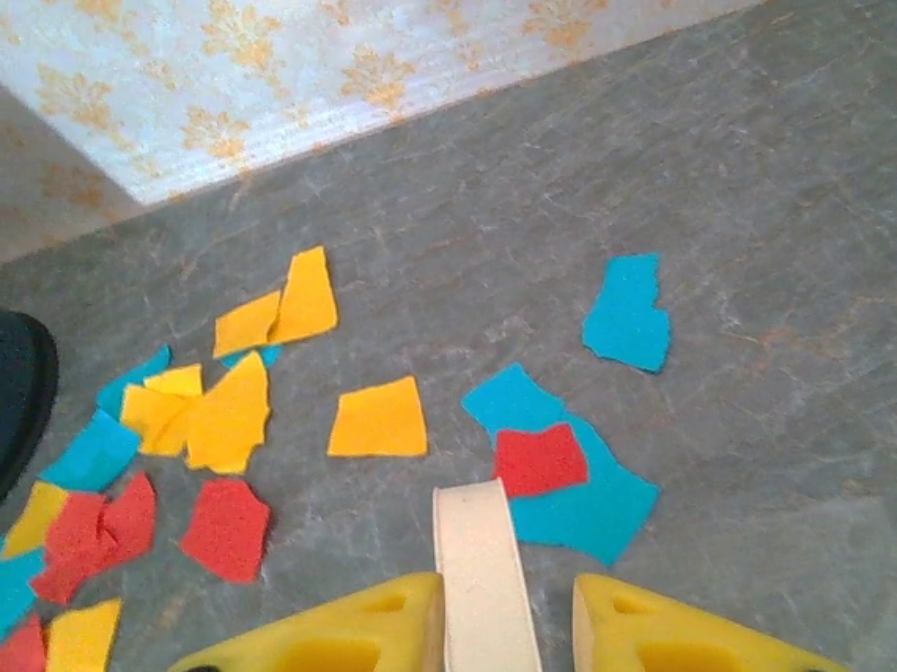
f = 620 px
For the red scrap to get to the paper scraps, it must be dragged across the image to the left.
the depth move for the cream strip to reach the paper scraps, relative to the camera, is farther
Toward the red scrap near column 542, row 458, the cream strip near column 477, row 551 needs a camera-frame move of 1 inch to the right, 0 inches up and 6 inches forward.
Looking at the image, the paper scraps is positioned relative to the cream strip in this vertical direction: up.
